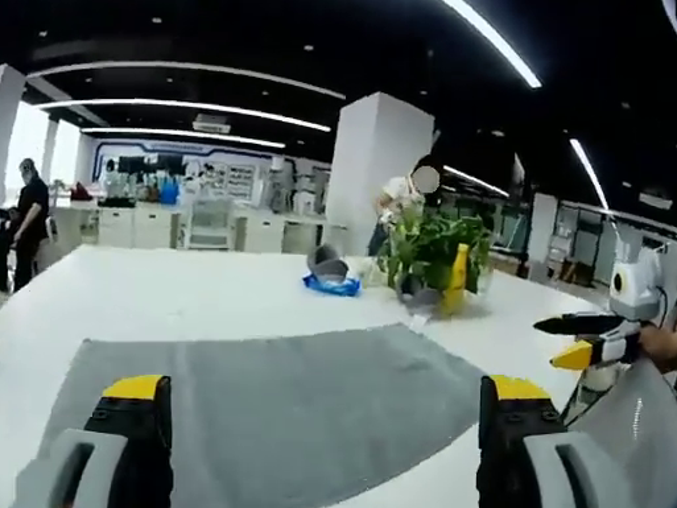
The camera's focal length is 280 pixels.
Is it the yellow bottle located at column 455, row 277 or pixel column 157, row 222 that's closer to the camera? The yellow bottle located at column 455, row 277
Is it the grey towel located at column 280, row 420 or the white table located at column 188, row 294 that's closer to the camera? The grey towel
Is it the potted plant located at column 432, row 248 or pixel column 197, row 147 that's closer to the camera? The potted plant located at column 432, row 248
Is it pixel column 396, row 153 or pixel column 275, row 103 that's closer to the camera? Pixel column 396, row 153
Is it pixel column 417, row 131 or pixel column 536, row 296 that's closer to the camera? Pixel column 536, row 296
